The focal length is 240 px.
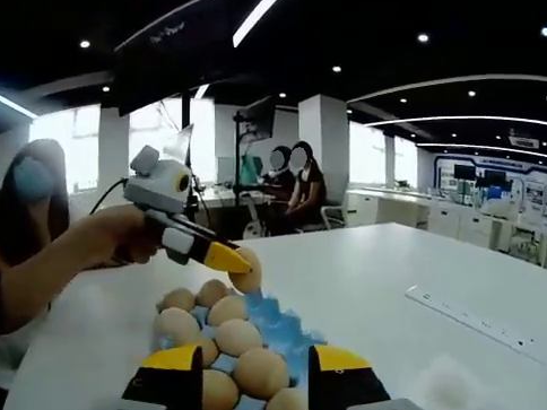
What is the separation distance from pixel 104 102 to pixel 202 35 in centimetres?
439.6

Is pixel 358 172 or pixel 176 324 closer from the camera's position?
pixel 176 324

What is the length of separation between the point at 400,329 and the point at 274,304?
0.176 metres

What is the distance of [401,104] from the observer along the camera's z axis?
432.3 centimetres

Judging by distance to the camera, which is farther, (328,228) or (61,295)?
(328,228)

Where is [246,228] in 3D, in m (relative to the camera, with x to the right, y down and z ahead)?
(-0.262, 0.234, 2.338)

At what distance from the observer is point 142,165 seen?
25.4 cm

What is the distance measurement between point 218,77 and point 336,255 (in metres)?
0.622

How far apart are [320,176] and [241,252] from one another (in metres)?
2.135

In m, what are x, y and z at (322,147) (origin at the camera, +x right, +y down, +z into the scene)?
(0.888, -1.051, 4.161)

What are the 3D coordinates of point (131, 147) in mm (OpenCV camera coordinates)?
(-2678, -1201, 3913)

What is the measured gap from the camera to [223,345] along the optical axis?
171 millimetres

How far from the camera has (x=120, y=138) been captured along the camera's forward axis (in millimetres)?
3790

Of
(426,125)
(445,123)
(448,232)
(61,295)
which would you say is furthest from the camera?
(426,125)

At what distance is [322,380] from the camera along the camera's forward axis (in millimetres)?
71

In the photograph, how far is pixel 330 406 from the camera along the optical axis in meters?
0.057

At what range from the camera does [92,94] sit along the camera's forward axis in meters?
3.204

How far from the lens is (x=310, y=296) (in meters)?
0.353

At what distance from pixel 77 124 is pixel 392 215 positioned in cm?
561.1

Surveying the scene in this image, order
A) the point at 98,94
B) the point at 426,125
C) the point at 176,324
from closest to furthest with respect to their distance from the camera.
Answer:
the point at 176,324, the point at 98,94, the point at 426,125

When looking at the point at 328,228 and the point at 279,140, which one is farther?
the point at 279,140

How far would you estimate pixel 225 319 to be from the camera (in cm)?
21.3

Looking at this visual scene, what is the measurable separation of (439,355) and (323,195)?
209.7 centimetres
